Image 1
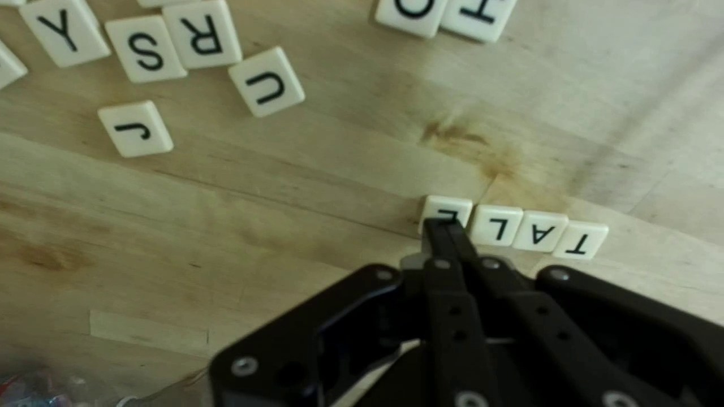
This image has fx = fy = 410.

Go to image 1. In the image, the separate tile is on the left.
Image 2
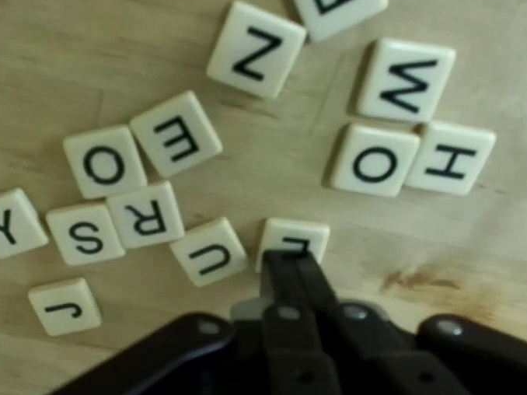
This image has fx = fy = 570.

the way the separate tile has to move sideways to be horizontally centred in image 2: left.
